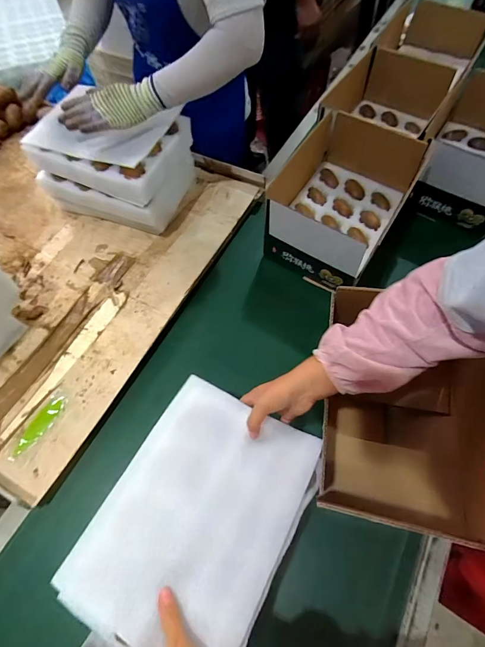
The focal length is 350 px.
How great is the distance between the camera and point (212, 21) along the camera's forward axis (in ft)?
1.974

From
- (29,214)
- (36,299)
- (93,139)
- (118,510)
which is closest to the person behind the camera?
(118,510)

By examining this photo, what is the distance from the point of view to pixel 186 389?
505mm

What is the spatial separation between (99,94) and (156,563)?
759 millimetres

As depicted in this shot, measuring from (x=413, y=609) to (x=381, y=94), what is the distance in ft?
4.118

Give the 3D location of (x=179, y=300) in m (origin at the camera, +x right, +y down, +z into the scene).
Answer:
(-0.137, -0.050, 0.754)

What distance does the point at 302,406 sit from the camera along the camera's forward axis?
46.8cm

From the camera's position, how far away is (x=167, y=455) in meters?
0.457

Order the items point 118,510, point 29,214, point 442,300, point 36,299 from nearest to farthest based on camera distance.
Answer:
point 442,300 < point 118,510 < point 36,299 < point 29,214

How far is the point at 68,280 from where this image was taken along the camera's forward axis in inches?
30.54

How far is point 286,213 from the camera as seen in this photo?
0.653 m

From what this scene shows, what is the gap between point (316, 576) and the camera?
0.552 metres

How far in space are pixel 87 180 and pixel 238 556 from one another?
0.727 metres

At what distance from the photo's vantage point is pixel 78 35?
2.292ft

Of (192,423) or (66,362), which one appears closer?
(192,423)

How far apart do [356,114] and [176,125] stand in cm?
57.0

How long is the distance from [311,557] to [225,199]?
30.31 inches

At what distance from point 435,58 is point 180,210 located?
2.676ft

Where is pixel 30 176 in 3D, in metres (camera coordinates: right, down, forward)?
(-0.561, -0.387, 0.920)

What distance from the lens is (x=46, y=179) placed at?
0.763m

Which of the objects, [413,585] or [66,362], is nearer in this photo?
[413,585]

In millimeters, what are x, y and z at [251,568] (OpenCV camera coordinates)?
(10, 285, 405)
